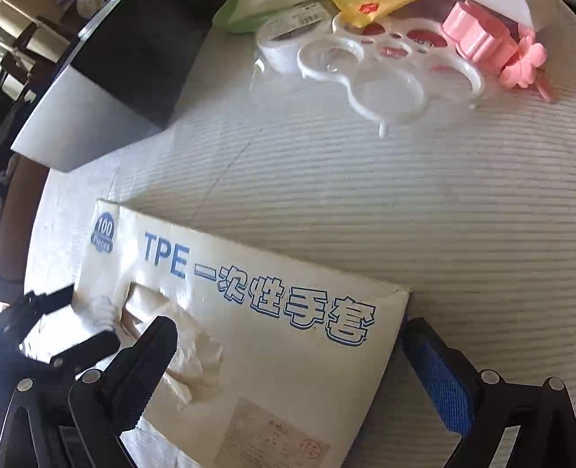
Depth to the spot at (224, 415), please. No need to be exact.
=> 11 centimeters
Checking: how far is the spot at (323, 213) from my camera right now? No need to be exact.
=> 13 centimeters
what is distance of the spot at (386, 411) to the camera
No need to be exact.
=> 10 centimeters
